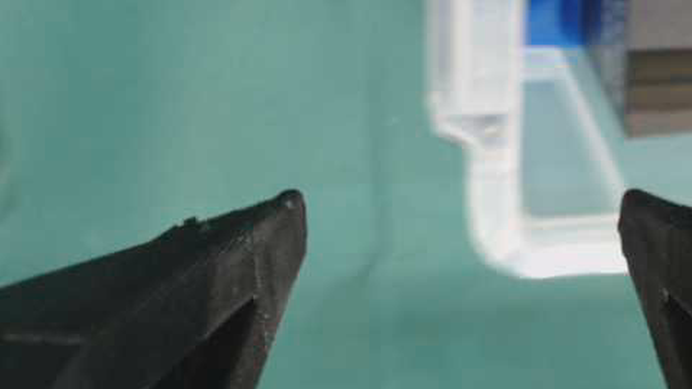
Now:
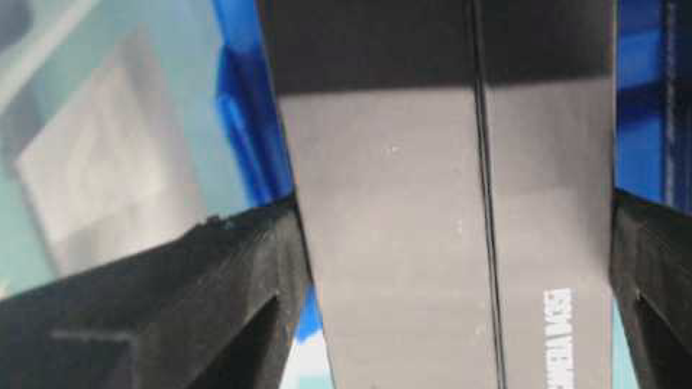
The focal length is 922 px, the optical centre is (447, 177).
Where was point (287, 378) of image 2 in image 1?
[496, 75]
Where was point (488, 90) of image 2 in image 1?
out of view
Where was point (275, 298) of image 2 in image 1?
on the gripper
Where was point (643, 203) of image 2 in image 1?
on the gripper
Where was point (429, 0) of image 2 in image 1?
out of view
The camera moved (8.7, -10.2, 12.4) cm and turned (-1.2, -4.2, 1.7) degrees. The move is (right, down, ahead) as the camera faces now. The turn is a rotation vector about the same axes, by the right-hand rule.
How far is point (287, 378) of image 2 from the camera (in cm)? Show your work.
In image 1: (496, 75)
Lens distortion: small
Without the rotation = (496, 75) rotated by (1.2, 4.2, -1.7) degrees = (561, 52)
Parallax in y = 52 - 378 = -326 px
Pixels from centre = 52 - 177 = -125 px
Depth = (focal length · move down - pixels from centre · move ahead) / parallax = (922 · (-10.2) - (-125) · 12.4) / (-326) = (-9404.4 - (-1550)) / (-326) = -7854.4 / (-326) = 24.1 cm
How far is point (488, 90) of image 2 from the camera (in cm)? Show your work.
In image 1: out of view, so can't triangulate
Estimated depth ≈ 13.6 cm
